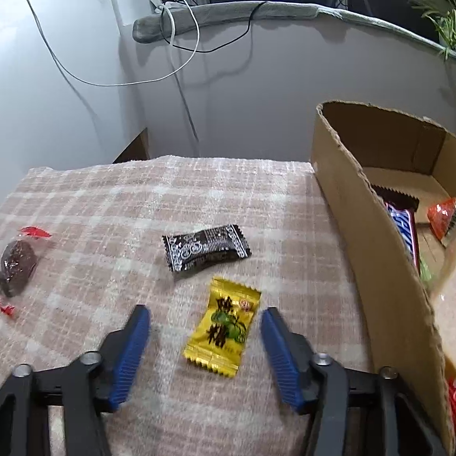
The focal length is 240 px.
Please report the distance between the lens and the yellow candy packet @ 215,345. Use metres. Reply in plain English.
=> The yellow candy packet @ 215,345 has a depth from the camera of 0.110 metres.
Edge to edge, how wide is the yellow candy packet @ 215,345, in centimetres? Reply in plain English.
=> The yellow candy packet @ 215,345 is approximately 2.3 centimetres in width.
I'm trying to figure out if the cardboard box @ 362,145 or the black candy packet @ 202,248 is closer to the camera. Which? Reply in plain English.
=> Looking at the cardboard box @ 362,145 and the black candy packet @ 202,248, the camera sits closer to the black candy packet.
